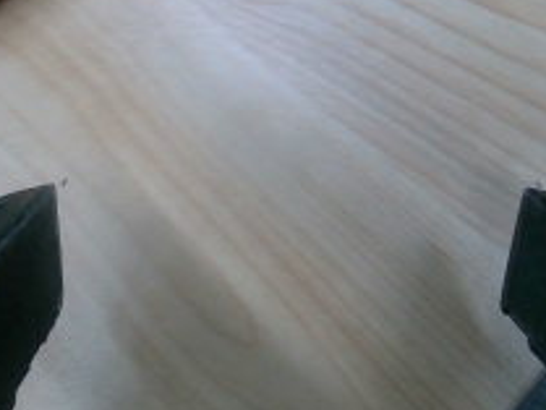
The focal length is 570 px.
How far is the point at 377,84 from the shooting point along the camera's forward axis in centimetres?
13.3

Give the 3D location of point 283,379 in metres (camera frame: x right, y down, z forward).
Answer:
(0.002, 0.035, 0.116)

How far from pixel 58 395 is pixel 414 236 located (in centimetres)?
8.2

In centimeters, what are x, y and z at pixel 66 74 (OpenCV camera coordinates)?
(-5.1, -3.2, 13.6)

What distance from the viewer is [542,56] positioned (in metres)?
0.14

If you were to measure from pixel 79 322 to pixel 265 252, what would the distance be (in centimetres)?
4.3

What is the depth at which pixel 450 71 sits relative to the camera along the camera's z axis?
0.13 metres

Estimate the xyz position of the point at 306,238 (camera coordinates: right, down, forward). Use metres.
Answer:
(0.007, 0.007, 0.124)

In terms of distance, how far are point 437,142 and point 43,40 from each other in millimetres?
99

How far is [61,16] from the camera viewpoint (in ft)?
0.46

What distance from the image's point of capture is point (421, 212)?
0.411 feet

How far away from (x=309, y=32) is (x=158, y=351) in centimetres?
8.2

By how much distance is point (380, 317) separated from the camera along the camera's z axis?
0.12 metres

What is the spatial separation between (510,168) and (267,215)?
0.176 feet

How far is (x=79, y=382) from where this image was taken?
4.60 inches

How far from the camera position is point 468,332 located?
0.12 meters

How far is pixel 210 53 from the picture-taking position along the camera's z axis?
0.448ft

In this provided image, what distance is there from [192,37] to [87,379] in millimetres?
83
